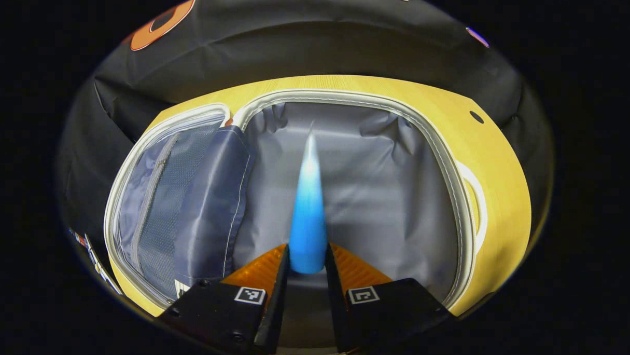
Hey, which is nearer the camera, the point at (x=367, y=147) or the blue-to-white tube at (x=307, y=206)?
The blue-to-white tube at (x=307, y=206)
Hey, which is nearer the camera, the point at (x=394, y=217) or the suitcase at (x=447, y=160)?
The suitcase at (x=447, y=160)
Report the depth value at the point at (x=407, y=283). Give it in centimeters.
Around 6.1 cm
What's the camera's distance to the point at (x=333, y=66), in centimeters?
Around 30.3 cm
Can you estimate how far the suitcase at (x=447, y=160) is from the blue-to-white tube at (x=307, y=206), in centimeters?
Around 13.3 cm
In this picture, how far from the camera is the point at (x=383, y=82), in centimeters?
Around 30.4 cm
